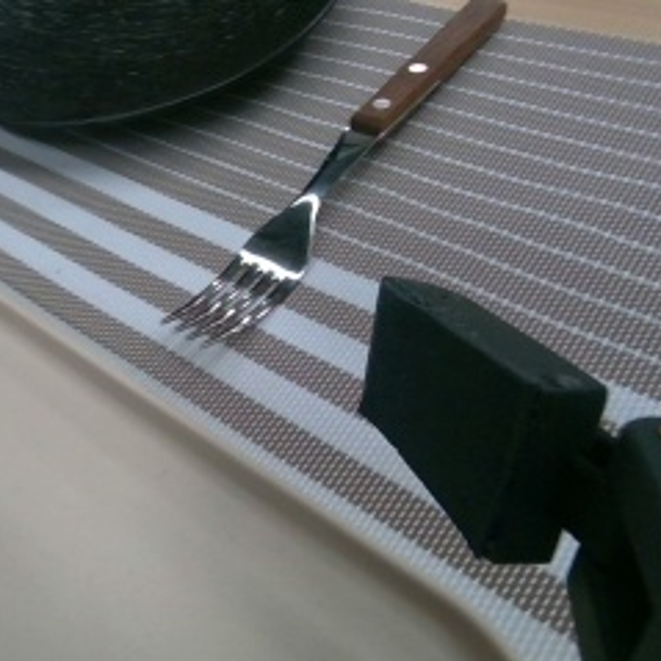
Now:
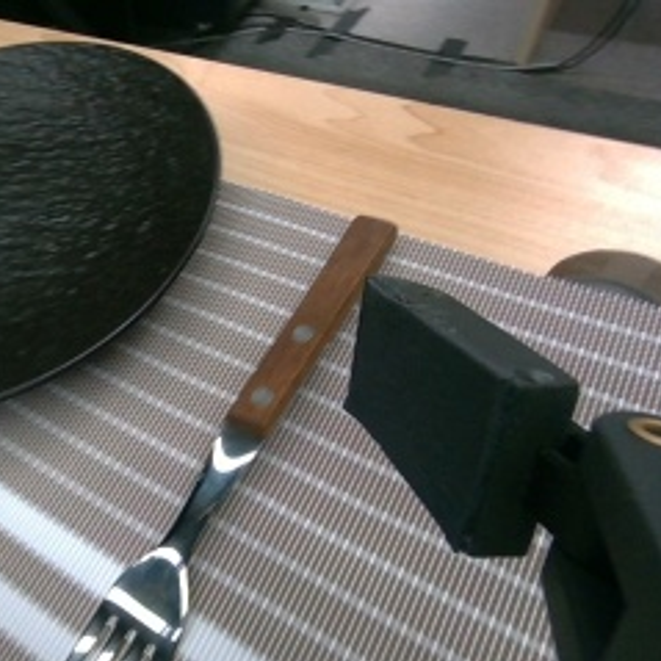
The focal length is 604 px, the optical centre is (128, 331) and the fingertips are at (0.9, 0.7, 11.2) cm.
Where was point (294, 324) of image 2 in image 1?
[412, 62]
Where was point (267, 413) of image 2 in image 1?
[384, 116]
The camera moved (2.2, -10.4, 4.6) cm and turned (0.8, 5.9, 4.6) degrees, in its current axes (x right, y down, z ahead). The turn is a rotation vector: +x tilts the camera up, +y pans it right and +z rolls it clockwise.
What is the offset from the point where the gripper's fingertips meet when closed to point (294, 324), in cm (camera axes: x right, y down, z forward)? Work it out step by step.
Same point in image 1: (412, 62)
Lens distortion: small
With the camera's turn undone = (412, 62) rotated by (-0.8, -5.9, -4.6) degrees = (317, 64)
Shift in y = 64 - 324 = -260 px
Pixels from centre = 64 - 331 = -267 px
Depth = (focal length * move down - pixels from centre * move ahead) / shift = (604 * (-10.4) - (-267) * 4.6) / (-260) = (-6281.6 - (-1228.2)) / (-260) = -5053.4 / (-260) = 19.4 cm
Right of the camera = (x - centre x) * depth / focal length = (294 - 128) * 19.4 / 604 = 5.3 cm
Down from the camera = (y - centre y) * depth / focal length = (324 - 331) * 19.4 / 604 = -0.2 cm
Offset = (right, down, depth) - fingertips = (5.3, -0.2, 19.4) - (0.9, 0.7, 11.2) = (4.4, -0.9, 8.2) cm
Between the fingers? no
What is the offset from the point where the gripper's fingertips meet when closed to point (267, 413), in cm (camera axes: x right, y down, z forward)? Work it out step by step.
Same point in image 1: (384, 116)
Lens distortion: small
With the camera's turn undone = (384, 116) rotated by (-0.8, -5.9, -4.6) degrees = (296, 116)
Shift in y = 116 - 413 = -297 px
Pixels from centre = 116 - 331 = -215 px
Depth = (focal length * move down - pixels from centre * move ahead) / shift = (604 * (-10.4) - (-215) * 4.6) / (-297) = (-6281.6 - (-989)) / (-297) = -5292.6 / (-297) = 17.8 cm
Right of the camera = (x - centre x) * depth / focal length = (267 - 128) * 17.8 / 604 = 4.1 cm
Down from the camera = (y - centre y) * depth / focal length = (413 - 331) * 17.8 / 604 = 2.4 cm
Offset = (right, down, depth) - fingertips = (4.1, 2.4, 17.8) - (0.9, 0.7, 11.2) = (3.2, 1.7, 6.6) cm
Between the fingers? no
